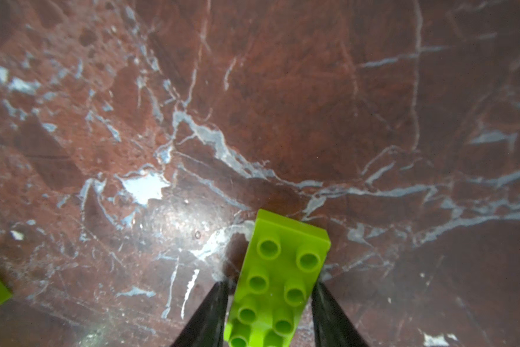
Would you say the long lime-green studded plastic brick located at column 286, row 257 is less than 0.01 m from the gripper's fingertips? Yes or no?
No
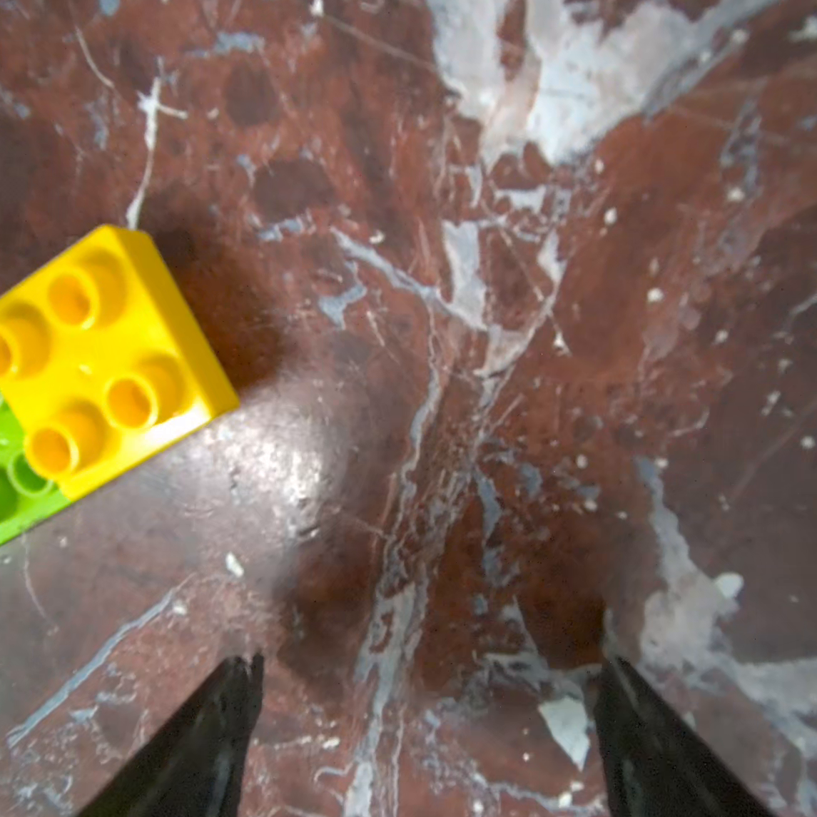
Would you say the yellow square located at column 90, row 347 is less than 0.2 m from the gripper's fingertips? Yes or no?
Yes
